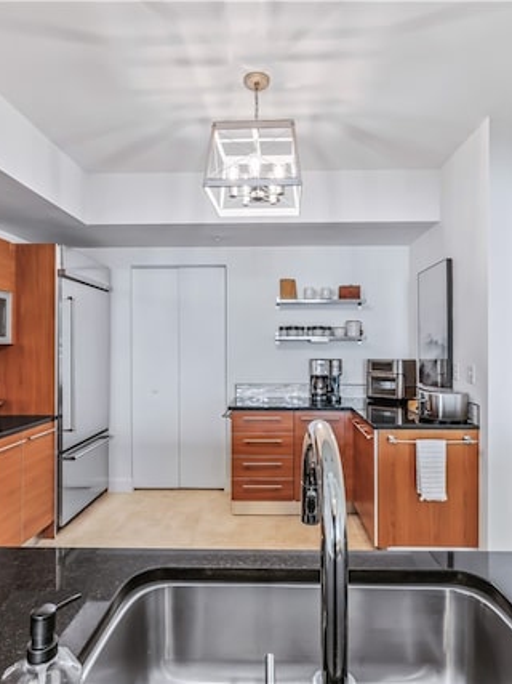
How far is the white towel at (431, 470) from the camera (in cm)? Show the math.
Endpoints: (430, 439), (432, 502)
Physical span ≈ 38.5 cm
Span in pixels = √((432 - 430)² + (502 - 439)²) = 63 px
Focal length ≈ 480 px
Depth = focal length · physical span / span in pixels = 480 · 38.5 / 63 = 293.3 cm
